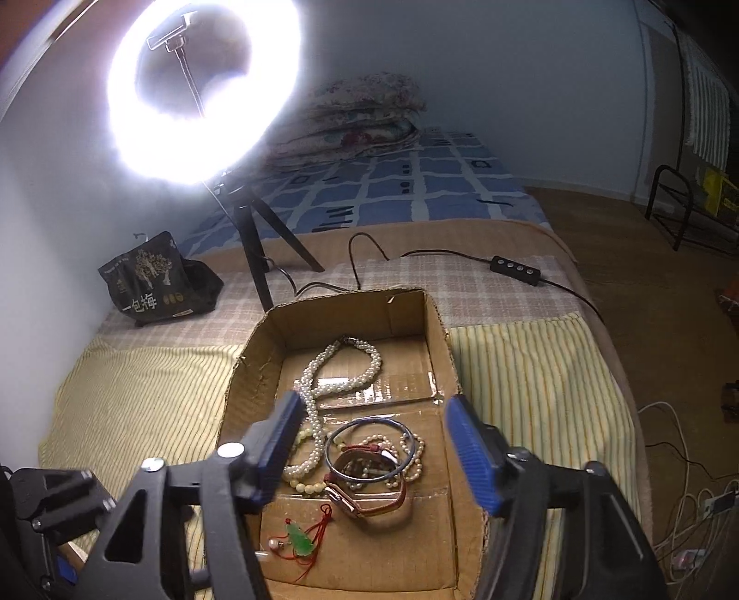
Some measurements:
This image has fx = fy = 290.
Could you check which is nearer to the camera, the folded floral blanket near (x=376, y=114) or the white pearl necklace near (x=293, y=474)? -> The white pearl necklace.
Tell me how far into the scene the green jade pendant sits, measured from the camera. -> About 160 mm.
